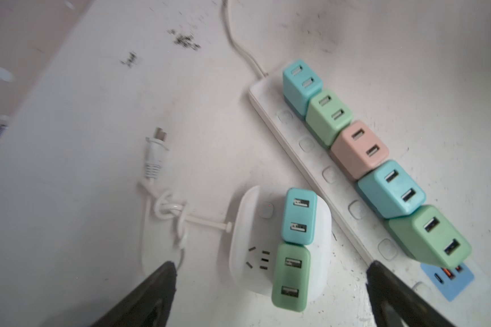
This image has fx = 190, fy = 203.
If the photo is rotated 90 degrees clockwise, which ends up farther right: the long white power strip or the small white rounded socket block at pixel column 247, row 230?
the long white power strip
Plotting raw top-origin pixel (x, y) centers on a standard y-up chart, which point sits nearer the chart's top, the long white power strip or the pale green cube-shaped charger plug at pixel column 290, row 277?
the pale green cube-shaped charger plug
